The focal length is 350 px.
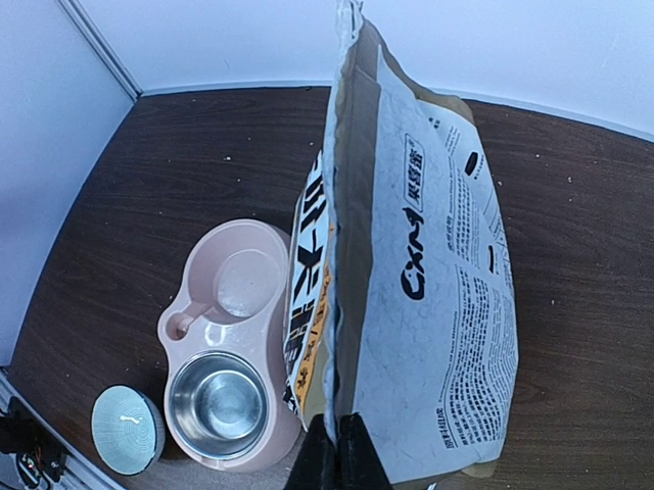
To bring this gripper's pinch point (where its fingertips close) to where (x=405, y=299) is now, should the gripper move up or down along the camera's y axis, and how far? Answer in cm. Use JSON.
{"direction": "up", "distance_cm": 3.3}

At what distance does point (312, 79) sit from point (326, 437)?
2.030 ft

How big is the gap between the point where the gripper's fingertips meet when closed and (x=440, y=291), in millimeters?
77

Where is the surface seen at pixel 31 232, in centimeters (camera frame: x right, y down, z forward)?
(-61.9, -2.2, 52.5)

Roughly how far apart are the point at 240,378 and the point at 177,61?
0.639 meters

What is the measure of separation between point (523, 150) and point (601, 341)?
0.285 metres

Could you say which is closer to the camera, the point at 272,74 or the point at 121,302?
the point at 121,302

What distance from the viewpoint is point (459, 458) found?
4.94 inches

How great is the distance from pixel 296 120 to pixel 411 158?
1.425 ft

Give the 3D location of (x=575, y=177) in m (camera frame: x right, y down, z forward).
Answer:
(0.350, -0.095, 0.407)

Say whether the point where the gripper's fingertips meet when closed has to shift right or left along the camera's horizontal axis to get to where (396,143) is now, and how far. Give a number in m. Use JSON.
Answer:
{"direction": "right", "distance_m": 0.026}

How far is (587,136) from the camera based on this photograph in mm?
432

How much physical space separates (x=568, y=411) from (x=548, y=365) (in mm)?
61

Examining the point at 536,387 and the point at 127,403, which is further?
the point at 127,403

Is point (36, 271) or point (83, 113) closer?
point (36, 271)

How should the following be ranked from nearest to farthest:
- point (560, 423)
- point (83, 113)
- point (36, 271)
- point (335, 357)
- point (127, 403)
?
1. point (335, 357)
2. point (560, 423)
3. point (127, 403)
4. point (36, 271)
5. point (83, 113)

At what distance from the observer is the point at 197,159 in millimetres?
548

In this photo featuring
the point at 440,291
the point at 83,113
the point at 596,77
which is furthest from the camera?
the point at 83,113

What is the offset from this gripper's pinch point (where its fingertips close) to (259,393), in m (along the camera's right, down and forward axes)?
(-0.080, 0.108, 0.251)

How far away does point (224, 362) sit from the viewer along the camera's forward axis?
35.2 cm

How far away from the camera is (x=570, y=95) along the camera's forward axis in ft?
1.454

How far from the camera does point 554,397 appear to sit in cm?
30.1

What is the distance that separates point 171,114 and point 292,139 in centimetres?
30.7

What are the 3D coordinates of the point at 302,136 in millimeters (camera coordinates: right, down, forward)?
(-45, -166, 523)

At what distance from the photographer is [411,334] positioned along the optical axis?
0.126m

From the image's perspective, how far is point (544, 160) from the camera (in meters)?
0.428

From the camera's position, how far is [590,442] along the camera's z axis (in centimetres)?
26.8
